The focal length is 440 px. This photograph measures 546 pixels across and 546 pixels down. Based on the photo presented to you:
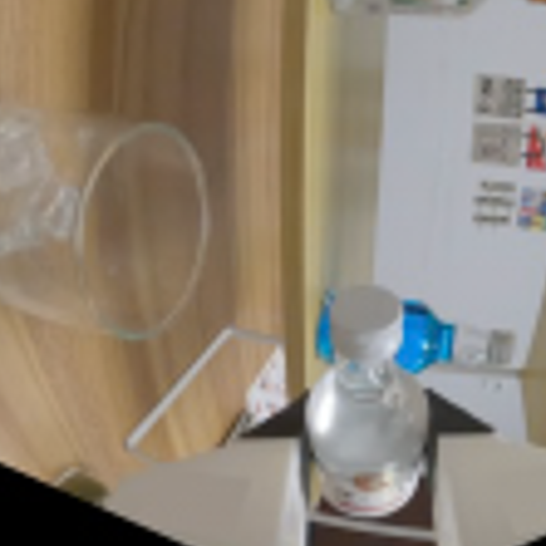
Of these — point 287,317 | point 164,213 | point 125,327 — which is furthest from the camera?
point 287,317

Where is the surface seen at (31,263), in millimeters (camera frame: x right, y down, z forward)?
(-65, 1, 101)

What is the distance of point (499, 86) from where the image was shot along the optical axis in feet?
5.130

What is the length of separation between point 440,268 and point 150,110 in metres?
1.977

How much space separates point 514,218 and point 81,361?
199.7cm

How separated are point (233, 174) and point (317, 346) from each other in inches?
10.86

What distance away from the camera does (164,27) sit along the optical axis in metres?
0.284

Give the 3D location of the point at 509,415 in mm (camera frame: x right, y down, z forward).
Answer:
(1404, 969, 2309)

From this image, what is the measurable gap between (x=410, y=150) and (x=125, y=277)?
191.2 centimetres

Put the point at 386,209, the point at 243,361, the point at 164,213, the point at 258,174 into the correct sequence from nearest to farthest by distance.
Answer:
the point at 164,213
the point at 258,174
the point at 243,361
the point at 386,209

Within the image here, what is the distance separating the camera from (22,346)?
22.2 cm

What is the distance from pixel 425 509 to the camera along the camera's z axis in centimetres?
251.3

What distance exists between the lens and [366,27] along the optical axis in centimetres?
22.5

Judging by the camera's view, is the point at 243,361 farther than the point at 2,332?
Yes

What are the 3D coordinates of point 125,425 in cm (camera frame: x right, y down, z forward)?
(-12.5, 13.0, 32.6)

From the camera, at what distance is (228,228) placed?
1.498 ft

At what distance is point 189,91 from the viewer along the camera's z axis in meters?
0.338

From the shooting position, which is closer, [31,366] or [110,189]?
[110,189]

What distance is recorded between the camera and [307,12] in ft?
0.443

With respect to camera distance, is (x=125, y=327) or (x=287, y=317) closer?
(x=125, y=327)

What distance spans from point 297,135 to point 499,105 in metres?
1.869

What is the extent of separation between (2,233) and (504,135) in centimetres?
198.8

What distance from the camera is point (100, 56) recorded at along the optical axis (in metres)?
0.236
